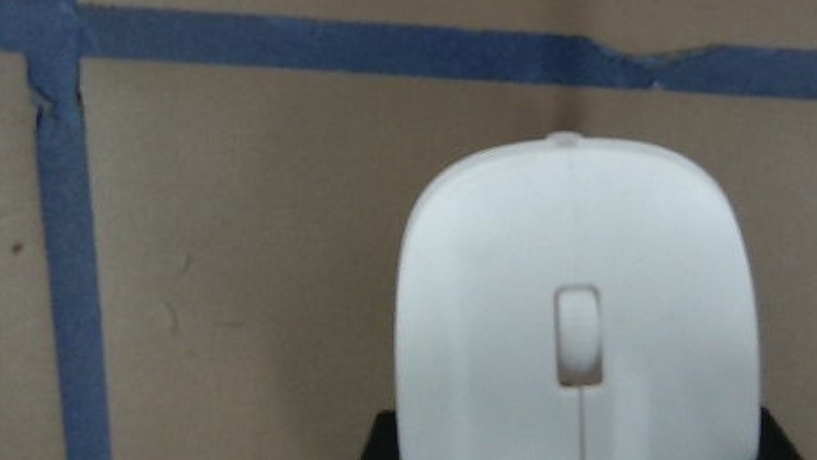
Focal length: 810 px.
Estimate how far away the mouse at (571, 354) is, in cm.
13.1
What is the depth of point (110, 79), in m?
0.16
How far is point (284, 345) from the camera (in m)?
0.17
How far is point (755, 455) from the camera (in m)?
0.13
